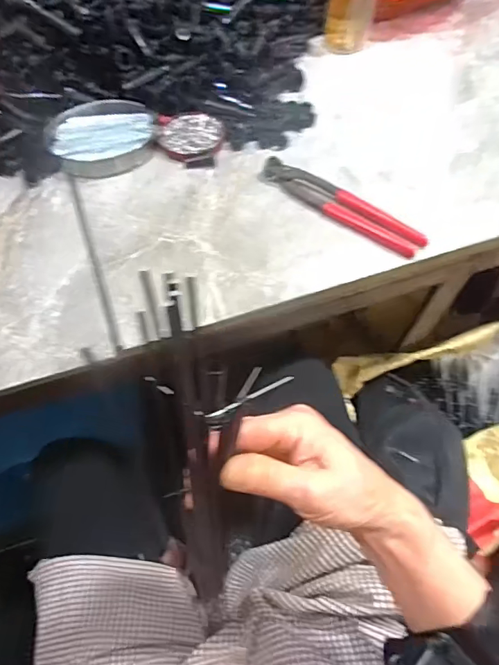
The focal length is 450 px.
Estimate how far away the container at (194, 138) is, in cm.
56.8
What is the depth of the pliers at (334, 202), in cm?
50.1
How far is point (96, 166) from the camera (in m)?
0.551
